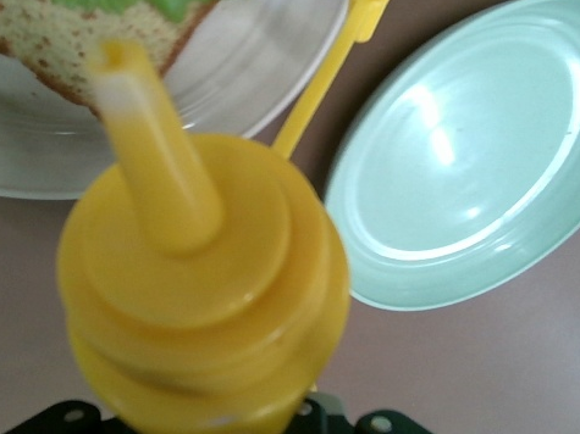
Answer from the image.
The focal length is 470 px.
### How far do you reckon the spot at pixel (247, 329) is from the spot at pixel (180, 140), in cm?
Approx. 4.2 cm

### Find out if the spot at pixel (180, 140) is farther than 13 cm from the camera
No

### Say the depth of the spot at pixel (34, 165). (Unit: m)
Approx. 0.177 m

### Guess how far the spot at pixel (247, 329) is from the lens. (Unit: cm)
Approx. 9.1 cm

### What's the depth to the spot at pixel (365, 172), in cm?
Approx. 24.7 cm

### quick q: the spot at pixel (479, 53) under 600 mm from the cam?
Yes

